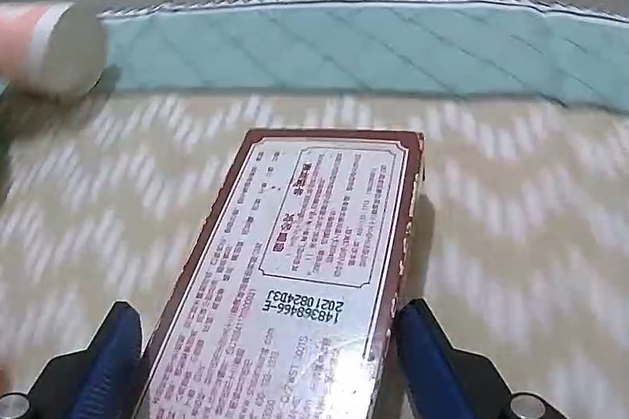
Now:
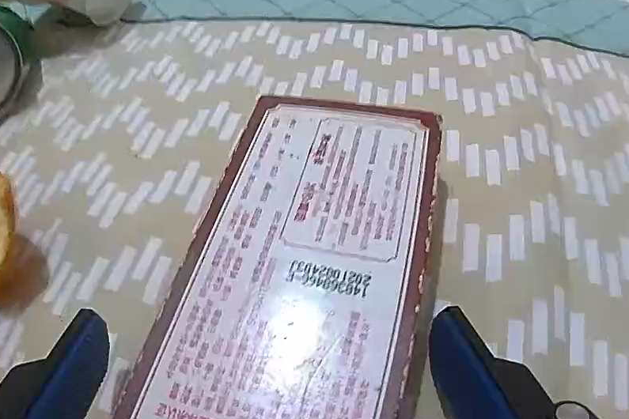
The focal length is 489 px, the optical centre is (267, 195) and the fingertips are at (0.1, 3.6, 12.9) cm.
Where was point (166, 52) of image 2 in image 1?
[142, 142]
